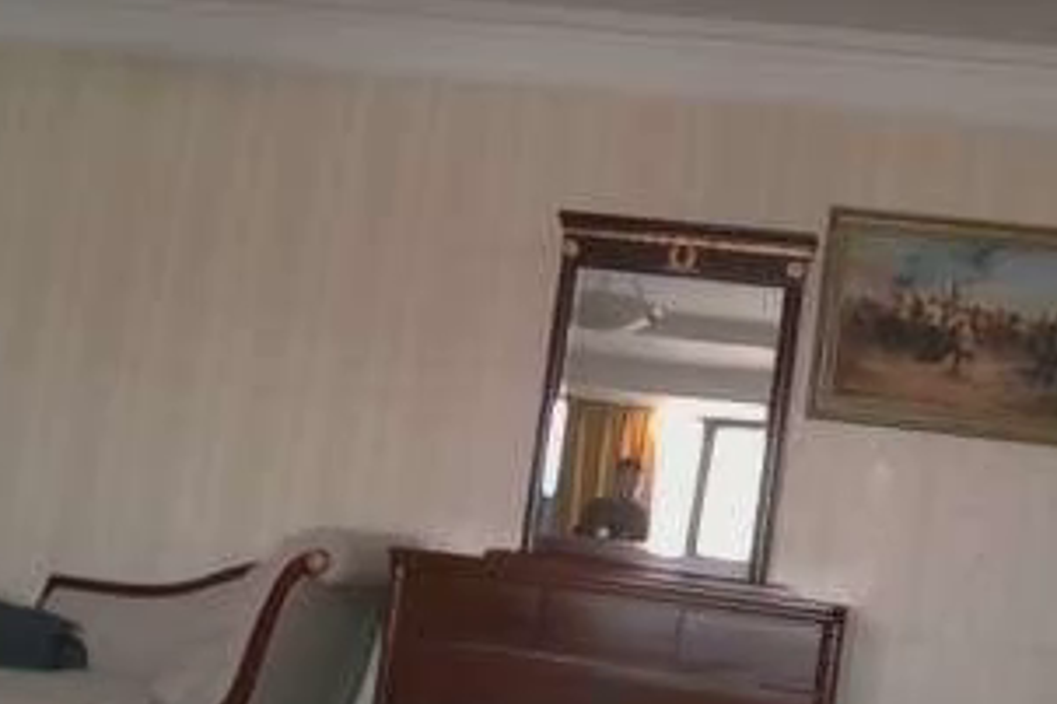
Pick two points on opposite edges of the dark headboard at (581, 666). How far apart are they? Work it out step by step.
Real size ≈ 109.1 cm
Endpoints: (385, 640), (833, 700)
Size in the image = sqrt((833 - 385)^2 + (700 - 640)^2) = 452 px
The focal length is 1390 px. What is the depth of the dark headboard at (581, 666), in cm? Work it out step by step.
Distance = focal length * real size / size in the image = 1390 * 109.1 / 452 = 335.5 cm
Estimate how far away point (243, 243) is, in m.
3.965
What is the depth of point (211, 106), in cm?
401.3
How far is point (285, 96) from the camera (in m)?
3.991
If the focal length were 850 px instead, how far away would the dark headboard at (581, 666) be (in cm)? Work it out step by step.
Distance = focal length * real size / size in the image = 850 * 109.1 / 452 = 205.2 cm
